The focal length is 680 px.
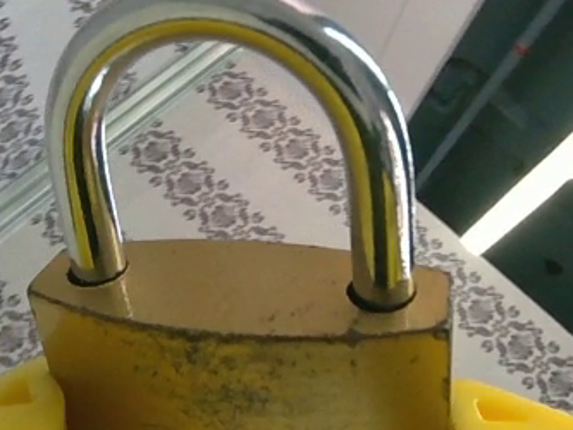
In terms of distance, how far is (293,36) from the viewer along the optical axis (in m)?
0.071

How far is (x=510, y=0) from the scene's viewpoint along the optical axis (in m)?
2.349

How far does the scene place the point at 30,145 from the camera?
2.419 ft

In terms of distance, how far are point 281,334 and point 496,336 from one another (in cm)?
79.3

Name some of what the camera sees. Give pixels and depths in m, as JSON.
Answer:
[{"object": "padlock", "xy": [238, 367], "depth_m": 0.077}]

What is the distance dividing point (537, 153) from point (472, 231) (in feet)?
1.270

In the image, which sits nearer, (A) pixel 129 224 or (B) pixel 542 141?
(A) pixel 129 224

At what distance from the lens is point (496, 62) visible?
8.292 feet

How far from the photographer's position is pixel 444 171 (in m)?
3.014

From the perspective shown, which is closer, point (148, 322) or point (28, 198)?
point (148, 322)

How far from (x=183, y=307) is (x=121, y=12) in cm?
3.5

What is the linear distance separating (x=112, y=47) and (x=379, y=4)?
227.2 centimetres

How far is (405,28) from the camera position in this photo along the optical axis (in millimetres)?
2224

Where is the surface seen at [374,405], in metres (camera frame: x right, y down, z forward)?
(0.010, 0.021, 0.078)

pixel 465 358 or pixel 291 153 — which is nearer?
pixel 465 358

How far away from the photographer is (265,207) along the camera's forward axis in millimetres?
832

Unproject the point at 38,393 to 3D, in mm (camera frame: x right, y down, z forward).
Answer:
(-31, 22, 85)

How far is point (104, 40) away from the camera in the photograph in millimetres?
77
